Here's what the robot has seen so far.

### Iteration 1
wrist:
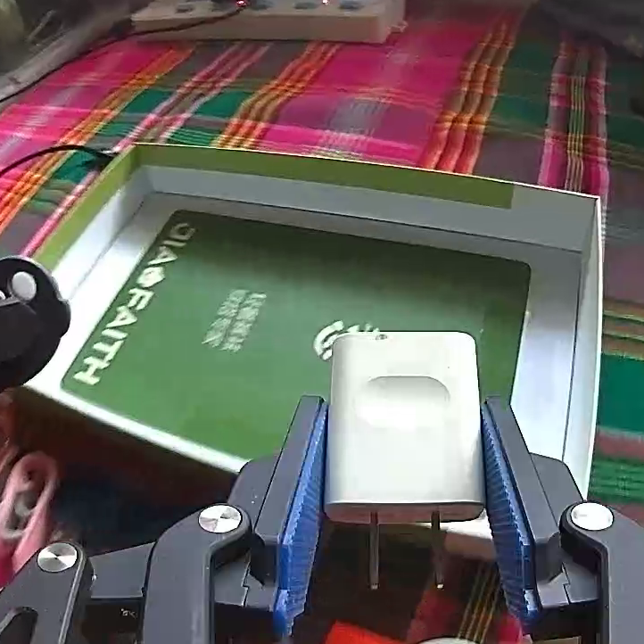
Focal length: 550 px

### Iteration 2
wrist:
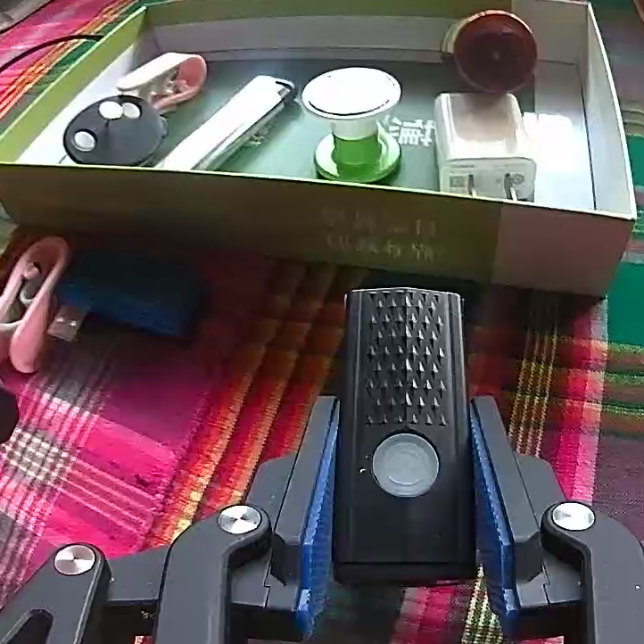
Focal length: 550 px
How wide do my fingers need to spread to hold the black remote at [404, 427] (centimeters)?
2.6 cm.
